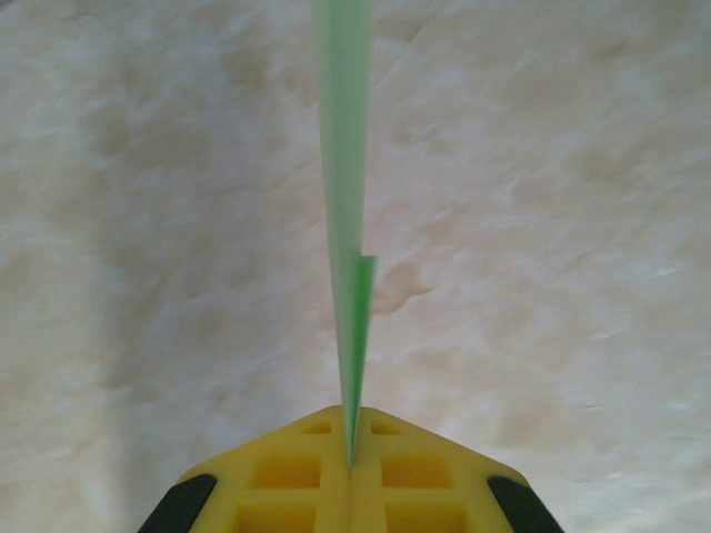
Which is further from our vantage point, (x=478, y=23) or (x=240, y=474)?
(x=478, y=23)

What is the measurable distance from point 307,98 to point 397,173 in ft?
0.32

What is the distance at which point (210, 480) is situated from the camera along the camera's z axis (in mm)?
63

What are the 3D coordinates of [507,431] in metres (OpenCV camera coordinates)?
(0.098, 0.099, 0.268)

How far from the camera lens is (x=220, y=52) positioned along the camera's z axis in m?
0.36

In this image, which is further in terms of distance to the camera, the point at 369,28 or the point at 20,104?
the point at 20,104

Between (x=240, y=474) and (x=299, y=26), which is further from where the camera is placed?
(x=299, y=26)

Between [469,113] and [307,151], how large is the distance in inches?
4.73

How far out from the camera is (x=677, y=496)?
9.55 inches

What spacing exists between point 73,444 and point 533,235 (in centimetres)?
37.2

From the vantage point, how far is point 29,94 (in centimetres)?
40.3

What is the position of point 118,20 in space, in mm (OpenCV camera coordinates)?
(-209, -228, 394)

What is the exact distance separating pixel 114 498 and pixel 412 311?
259mm

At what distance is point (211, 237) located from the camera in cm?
33.6

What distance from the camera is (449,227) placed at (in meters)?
0.30

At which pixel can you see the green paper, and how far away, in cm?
[346,167], 32.8 cm

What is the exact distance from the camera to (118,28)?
1.286 feet

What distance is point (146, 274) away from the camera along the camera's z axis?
0.34 meters
